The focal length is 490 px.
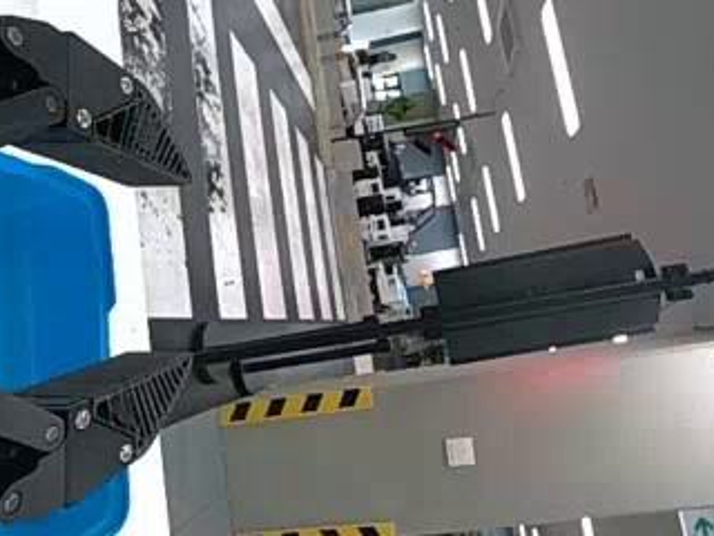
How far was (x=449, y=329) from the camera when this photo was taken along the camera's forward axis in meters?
1.635

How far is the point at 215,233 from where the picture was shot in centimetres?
282.1

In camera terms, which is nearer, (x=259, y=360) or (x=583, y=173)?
(x=259, y=360)

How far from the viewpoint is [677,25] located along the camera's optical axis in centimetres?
262.6

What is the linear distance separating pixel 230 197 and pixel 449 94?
17.487 feet

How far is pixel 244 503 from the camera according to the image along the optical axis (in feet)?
7.822

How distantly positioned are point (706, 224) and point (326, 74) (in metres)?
6.072

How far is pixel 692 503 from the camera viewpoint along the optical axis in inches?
82.89

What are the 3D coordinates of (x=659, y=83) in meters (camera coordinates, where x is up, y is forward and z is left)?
(1.106, 2.900, -1.811)

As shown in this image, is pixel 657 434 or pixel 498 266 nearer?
pixel 498 266

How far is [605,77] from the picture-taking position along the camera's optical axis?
3615mm

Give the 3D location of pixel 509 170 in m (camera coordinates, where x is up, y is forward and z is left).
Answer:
(1.446, 7.216, -2.265)

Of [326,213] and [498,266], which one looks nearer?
[498,266]

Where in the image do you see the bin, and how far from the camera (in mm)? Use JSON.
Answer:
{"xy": [39, 269], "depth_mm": 459}

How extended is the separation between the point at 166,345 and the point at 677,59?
3.054 meters

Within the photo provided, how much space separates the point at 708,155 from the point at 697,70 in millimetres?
446

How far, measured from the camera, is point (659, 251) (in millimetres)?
3227

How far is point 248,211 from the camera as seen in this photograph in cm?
345.1
